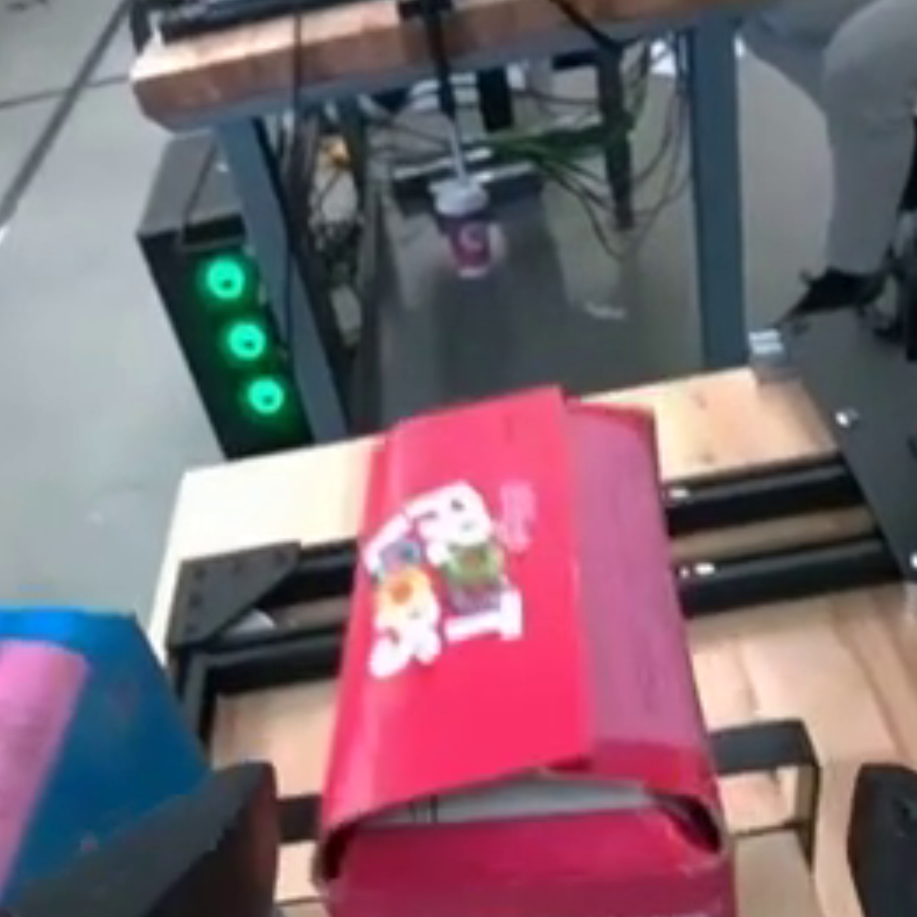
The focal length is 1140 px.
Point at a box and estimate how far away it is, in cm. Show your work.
Pixel: (526, 855)
Endpoints: (324, 837), (715, 809)
Apparent size = sqrt((715 - 324)^2 + (837 - 809)^2) = 392 px
Actual size: about 3.7 cm
Distance from the camera = focal length * actual size / apparent size = 1140 * 3.7 / 392 = 10.8 cm
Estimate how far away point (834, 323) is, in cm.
60.7
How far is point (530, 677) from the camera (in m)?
0.112
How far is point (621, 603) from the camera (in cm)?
11.9
